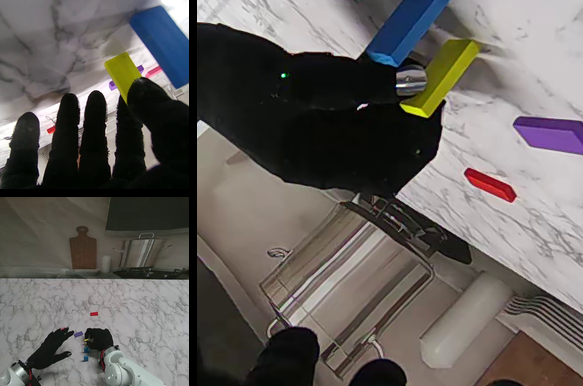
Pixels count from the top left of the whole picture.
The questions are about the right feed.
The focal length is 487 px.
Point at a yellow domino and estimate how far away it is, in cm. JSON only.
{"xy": [441, 76], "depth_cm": 24.0}
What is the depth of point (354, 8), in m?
0.300
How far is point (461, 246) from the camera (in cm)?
80.6
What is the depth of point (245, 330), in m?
0.906
